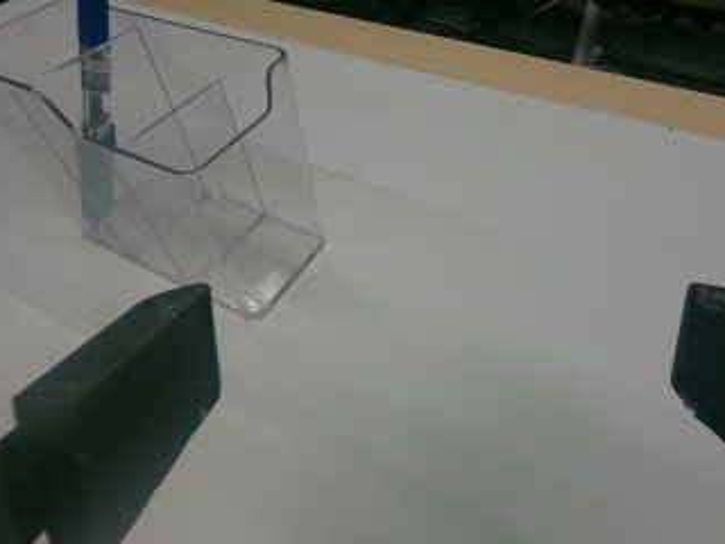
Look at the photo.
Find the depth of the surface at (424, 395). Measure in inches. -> about 7.8in
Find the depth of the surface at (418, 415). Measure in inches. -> about 7.6in
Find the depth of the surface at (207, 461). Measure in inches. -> about 7.5in
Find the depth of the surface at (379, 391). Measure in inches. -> about 8.0in
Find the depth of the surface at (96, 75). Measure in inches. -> about 8.5in
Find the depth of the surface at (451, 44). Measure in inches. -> about 16.8in
